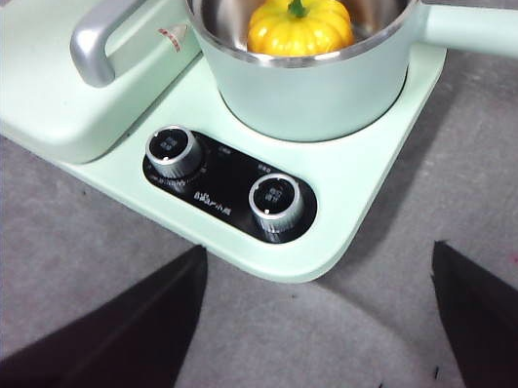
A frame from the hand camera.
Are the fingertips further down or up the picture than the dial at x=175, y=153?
In the picture, the fingertips appear further down.
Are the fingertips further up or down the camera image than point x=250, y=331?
In the camera image, the fingertips appear further up.
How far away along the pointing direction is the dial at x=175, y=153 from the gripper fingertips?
Estimated 17.3 cm.
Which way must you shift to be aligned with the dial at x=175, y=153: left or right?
Hmm, left.
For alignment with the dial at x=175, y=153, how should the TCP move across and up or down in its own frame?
Go 9.7 cm left and 3.6 cm down.
